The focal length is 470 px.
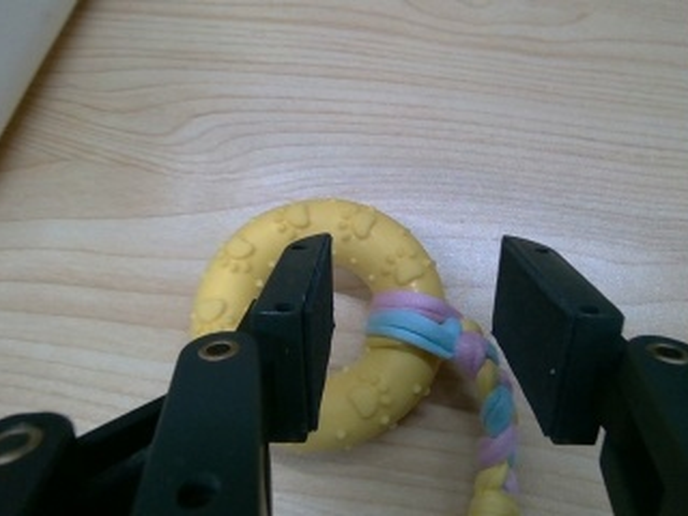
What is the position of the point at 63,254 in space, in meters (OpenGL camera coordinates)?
(-0.090, 0.001, -0.157)

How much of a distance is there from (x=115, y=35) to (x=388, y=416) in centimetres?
17.5

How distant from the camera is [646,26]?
0.168 metres

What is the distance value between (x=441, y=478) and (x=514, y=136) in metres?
0.111

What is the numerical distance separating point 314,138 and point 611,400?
12.4cm

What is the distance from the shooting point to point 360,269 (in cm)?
11.3

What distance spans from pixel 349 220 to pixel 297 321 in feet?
0.141

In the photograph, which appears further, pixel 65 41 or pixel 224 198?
pixel 65 41

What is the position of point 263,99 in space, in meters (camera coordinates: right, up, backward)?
(-0.029, 0.057, -0.170)

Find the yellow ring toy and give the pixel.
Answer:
[360, 403]

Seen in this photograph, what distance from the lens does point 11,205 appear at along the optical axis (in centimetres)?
16.5

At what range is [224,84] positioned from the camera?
17.4 cm

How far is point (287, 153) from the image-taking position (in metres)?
0.162

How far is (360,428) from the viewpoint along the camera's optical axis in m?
0.114

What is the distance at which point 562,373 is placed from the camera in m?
0.073

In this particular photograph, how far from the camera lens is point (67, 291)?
6.00 inches

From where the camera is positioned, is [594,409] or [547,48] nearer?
[594,409]

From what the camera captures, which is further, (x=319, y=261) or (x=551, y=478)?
(x=551, y=478)
